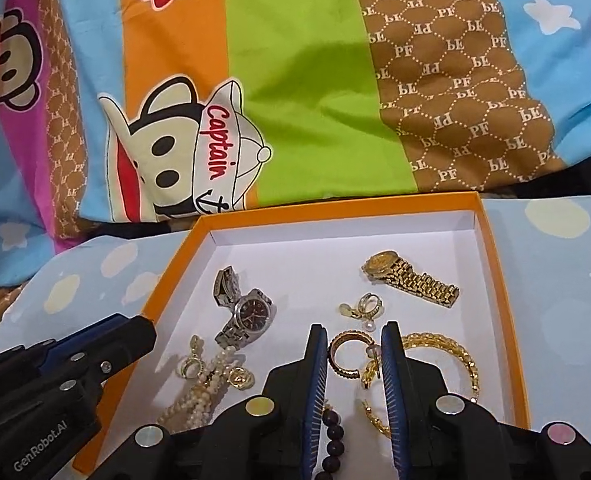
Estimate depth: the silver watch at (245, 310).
21.1 centimetres

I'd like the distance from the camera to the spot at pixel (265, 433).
7.2 centimetres

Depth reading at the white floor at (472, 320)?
17.6 centimetres

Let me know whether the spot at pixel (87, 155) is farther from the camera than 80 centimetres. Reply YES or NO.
NO

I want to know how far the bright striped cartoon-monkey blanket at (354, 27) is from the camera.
30.8 centimetres

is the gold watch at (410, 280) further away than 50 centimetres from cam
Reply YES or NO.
NO

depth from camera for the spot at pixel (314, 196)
34.3 centimetres

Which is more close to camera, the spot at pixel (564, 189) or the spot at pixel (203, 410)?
The spot at pixel (203, 410)

